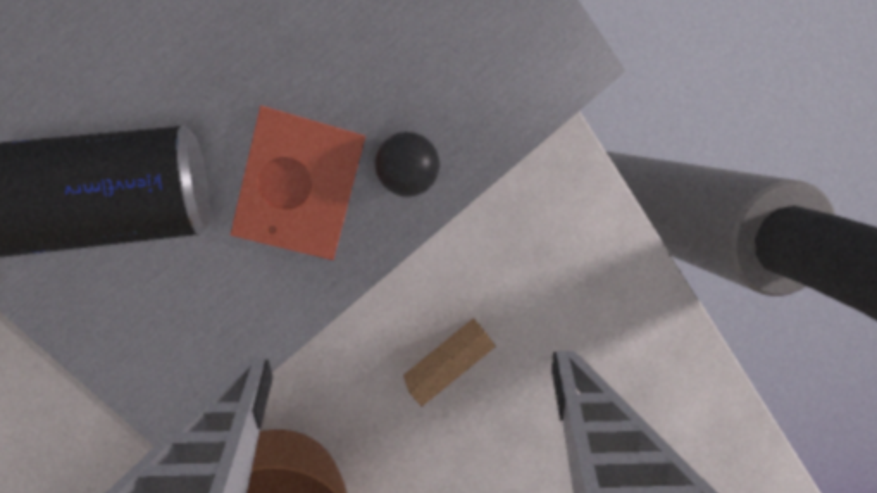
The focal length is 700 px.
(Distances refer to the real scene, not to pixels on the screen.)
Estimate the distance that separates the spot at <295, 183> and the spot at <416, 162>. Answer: around 87 mm
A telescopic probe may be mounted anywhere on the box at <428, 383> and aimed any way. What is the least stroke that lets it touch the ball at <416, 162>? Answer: around 104 mm
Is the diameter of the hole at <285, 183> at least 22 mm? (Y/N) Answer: Y
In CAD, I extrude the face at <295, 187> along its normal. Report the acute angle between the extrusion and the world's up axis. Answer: around 0°
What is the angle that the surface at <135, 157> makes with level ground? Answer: around 34°
